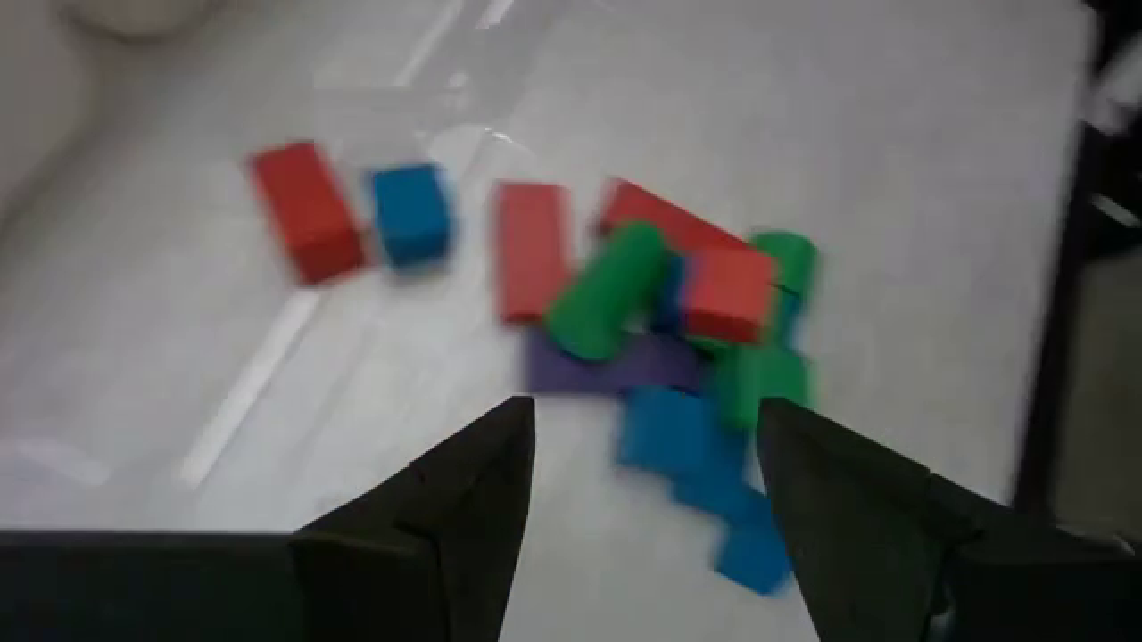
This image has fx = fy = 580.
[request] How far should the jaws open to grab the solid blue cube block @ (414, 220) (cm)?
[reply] approximately 2.8 cm
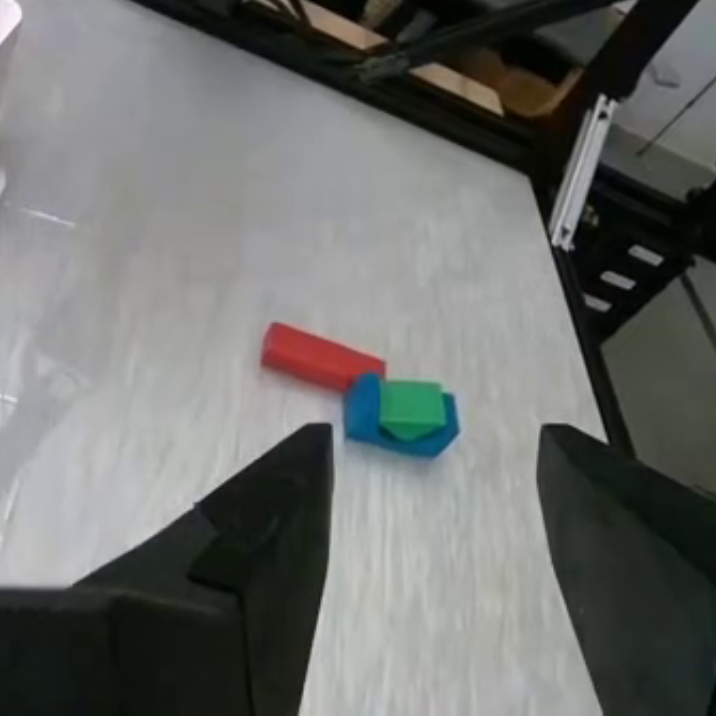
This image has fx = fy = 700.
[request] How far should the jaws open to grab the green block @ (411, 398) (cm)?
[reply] approximately 3.5 cm
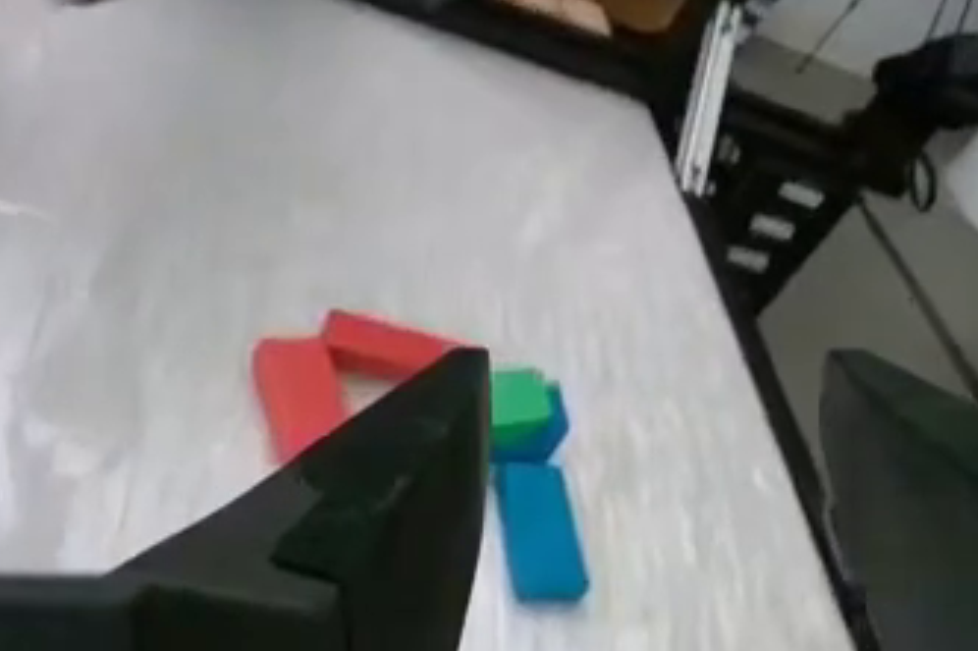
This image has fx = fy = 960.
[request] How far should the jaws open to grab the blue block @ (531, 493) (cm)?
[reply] approximately 3.1 cm
